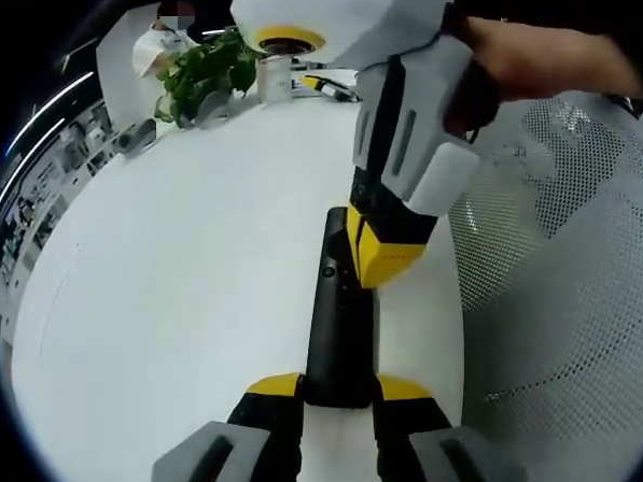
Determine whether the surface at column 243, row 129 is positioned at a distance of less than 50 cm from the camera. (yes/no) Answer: yes
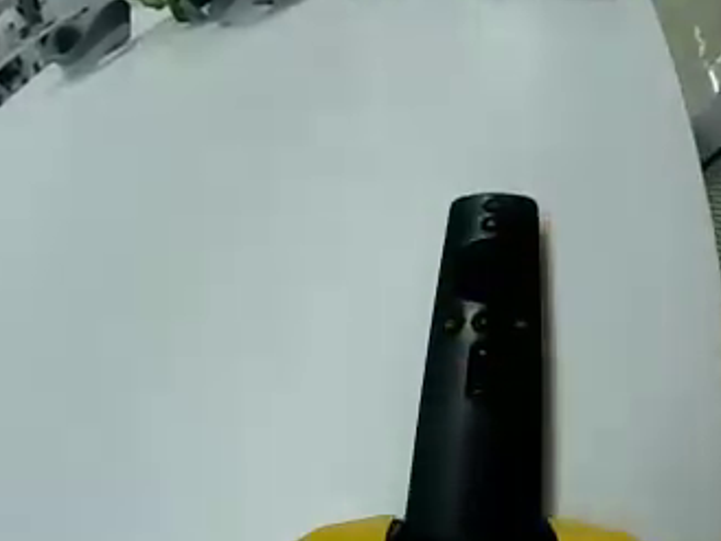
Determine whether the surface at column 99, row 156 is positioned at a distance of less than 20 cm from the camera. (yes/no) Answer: no
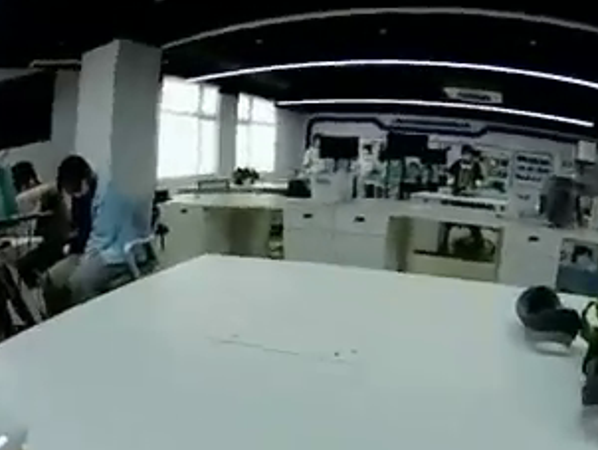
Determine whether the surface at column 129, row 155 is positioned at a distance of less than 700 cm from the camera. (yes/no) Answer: yes
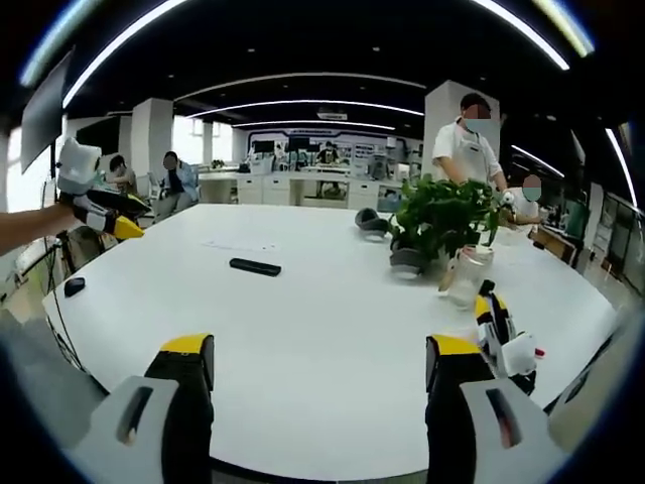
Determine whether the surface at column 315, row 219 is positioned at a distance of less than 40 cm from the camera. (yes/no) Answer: no
